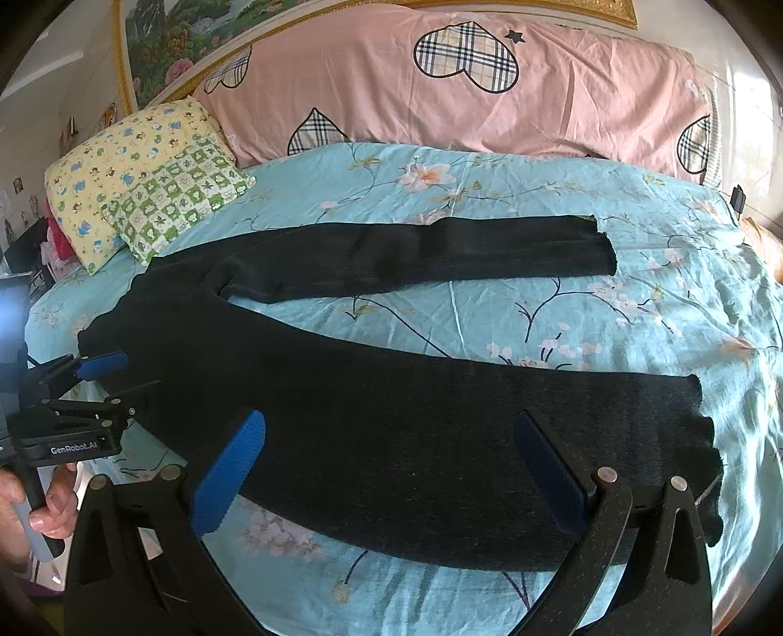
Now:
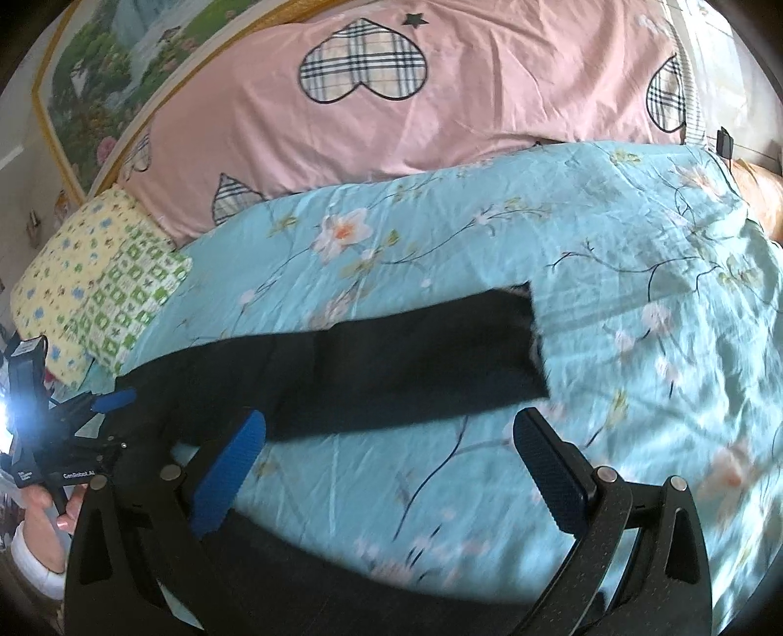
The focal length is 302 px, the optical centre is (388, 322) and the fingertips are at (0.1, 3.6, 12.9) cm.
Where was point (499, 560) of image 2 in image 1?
[611, 357]
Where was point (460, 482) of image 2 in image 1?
[566, 309]
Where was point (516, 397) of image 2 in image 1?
[592, 272]
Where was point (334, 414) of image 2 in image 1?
[446, 269]
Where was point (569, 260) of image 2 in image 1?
[613, 220]
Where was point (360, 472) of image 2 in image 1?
[480, 302]
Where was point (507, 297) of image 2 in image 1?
[579, 220]
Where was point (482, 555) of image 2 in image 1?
[598, 353]
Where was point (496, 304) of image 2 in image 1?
[571, 222]
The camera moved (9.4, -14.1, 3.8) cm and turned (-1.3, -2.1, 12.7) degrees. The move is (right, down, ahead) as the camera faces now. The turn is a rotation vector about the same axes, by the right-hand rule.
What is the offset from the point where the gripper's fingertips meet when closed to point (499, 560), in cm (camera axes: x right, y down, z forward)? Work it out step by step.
In image 1: (611, 357)
Lens distortion: too large to triangulate
Depth ~ 11.5 cm
Right of the camera ~ 5.9 cm
Down from the camera ~ 12.8 cm
From the fingertips = (right, down, depth) - fingertips = (5.9, 12.8, 11.5) - (0.1, 3.6, 12.9) = (5.8, 9.2, -1.4) cm
Between the fingers? no
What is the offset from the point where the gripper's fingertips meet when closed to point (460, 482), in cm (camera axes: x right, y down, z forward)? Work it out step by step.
In image 1: (566, 309)
Lens distortion: too large to triangulate
Depth ~ 15.8 cm
Right of the camera ~ 4.3 cm
Down from the camera ~ 9.6 cm
From the fingertips = (right, down, depth) - fingertips = (4.3, 9.6, 15.8) - (0.1, 3.6, 12.9) = (4.2, 6.0, 2.9) cm
Between the fingers? no
